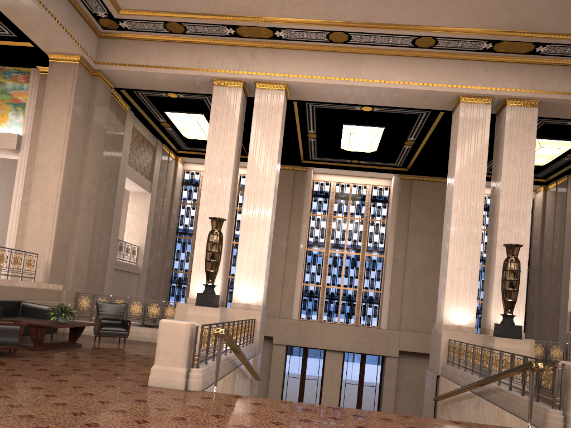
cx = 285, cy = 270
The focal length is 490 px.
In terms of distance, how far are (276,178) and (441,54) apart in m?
4.68

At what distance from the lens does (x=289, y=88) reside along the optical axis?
11.9m

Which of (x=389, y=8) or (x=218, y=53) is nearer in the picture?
(x=389, y=8)

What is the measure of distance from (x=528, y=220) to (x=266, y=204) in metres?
5.88

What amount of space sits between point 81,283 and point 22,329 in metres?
5.32

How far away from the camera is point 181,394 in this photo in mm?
5582

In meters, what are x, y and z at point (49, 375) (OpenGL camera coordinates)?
(-2.84, -1.27, -5.90)

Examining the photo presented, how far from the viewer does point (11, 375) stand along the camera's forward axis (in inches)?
223

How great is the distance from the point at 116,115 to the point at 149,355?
7.75m

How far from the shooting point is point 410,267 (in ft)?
58.0

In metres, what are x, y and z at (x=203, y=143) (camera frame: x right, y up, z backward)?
(-2.86, 4.45, -17.21)

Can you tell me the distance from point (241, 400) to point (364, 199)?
1417 cm

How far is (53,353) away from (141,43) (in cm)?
784

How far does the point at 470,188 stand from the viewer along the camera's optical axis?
1111 cm

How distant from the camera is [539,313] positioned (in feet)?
56.3

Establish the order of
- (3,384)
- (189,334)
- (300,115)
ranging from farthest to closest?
(300,115) → (189,334) → (3,384)

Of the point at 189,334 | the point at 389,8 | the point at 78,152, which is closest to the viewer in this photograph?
the point at 189,334

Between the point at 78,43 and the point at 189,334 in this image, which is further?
the point at 78,43

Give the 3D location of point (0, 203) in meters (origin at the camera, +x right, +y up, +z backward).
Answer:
(-10.17, 2.40, -17.51)

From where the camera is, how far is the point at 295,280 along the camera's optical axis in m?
18.0

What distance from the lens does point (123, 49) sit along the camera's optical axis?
11807mm

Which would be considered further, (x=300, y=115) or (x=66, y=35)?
(x=300, y=115)

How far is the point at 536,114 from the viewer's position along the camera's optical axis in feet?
36.5
